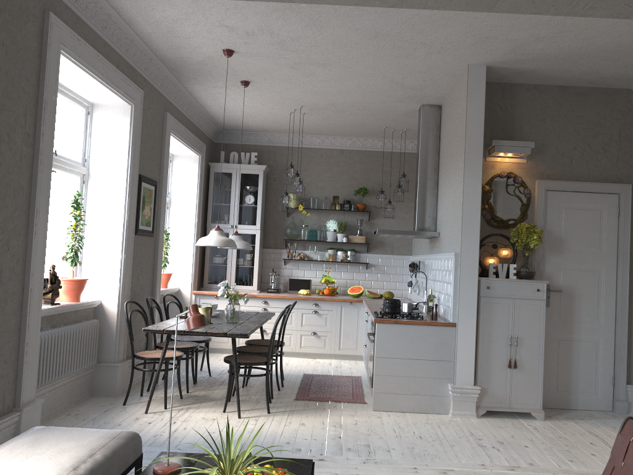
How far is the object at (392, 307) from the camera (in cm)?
538.6
